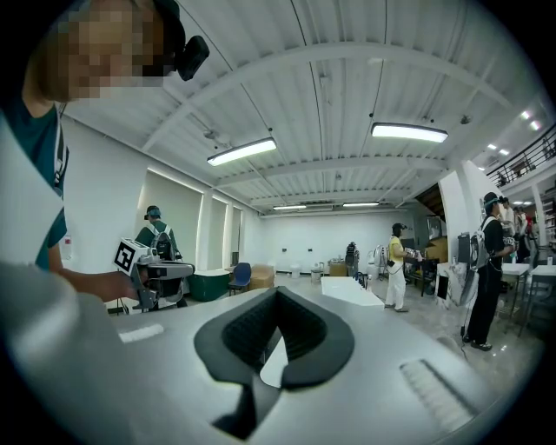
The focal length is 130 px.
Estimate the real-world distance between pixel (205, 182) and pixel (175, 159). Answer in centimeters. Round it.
94 centimeters
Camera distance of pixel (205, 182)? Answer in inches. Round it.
116 inches
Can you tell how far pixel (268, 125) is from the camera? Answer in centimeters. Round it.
164 centimeters
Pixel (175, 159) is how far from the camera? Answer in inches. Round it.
83 inches
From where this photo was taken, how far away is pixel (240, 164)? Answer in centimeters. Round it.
265 centimeters
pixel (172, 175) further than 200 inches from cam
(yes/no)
no
